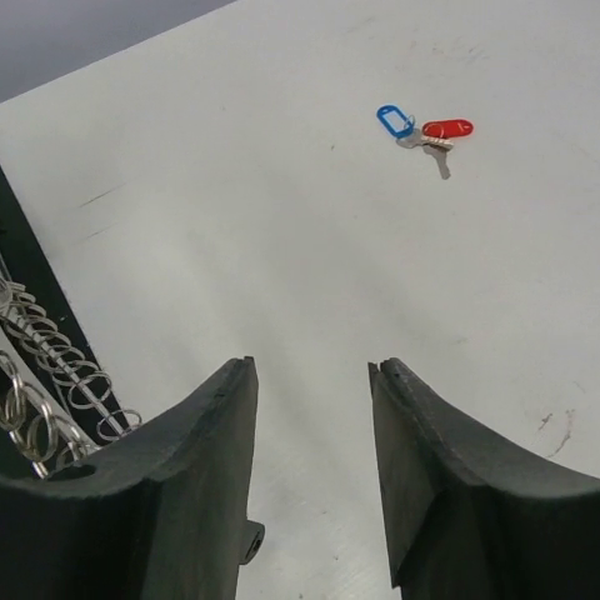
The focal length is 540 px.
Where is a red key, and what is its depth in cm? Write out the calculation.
Location: (455, 128)
Edges: (423, 131), (472, 126)
Size in pixels = √((472 − 423)² + (131 − 126)²) = 49 px
Actual size ≈ 4.8 cm
Depth = focal length × actual size ÷ size in pixels = 540 × 4.8 ÷ 49 = 52.9 cm
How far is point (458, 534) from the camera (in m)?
0.060
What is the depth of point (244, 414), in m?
0.123
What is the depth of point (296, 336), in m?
0.406
